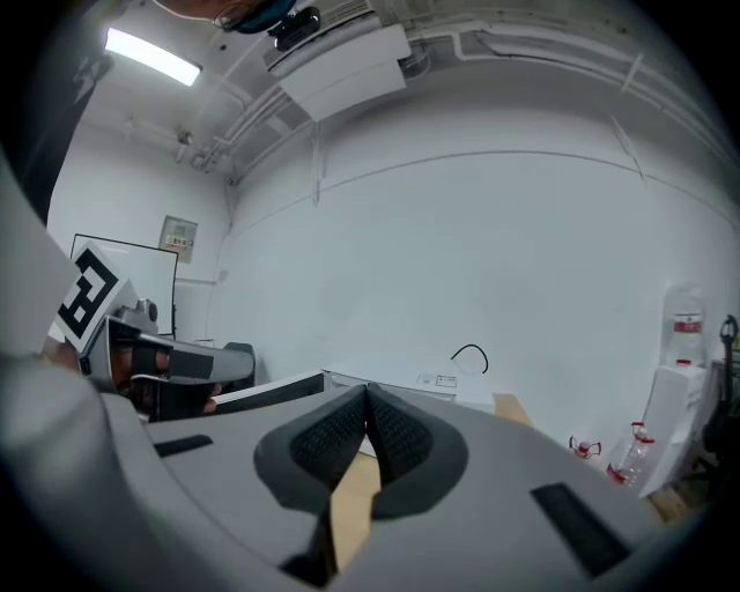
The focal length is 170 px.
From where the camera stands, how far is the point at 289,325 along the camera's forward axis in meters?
1.249

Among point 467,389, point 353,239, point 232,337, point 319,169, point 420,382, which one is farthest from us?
point 232,337

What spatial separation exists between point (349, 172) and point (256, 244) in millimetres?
1155

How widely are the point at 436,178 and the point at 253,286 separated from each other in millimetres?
1732

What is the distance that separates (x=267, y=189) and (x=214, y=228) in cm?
97.5

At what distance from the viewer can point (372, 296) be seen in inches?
38.45

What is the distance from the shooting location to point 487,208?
0.740 metres

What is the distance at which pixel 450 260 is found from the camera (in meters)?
0.814

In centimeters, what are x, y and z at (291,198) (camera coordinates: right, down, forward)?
(-69.0, -86.6, 135.7)

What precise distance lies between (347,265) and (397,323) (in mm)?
463

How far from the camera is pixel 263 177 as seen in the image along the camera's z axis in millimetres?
1659

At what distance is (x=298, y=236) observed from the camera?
4.167 ft

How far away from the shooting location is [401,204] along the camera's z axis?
36.88 inches

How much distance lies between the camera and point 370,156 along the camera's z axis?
1051 mm

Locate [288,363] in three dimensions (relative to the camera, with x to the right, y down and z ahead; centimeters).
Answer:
(-63.3, 52.9, 124.1)

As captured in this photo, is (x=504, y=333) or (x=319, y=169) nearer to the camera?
(x=504, y=333)

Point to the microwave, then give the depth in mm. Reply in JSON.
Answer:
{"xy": [404, 382], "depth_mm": 368}

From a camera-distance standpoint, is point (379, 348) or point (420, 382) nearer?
point (420, 382)
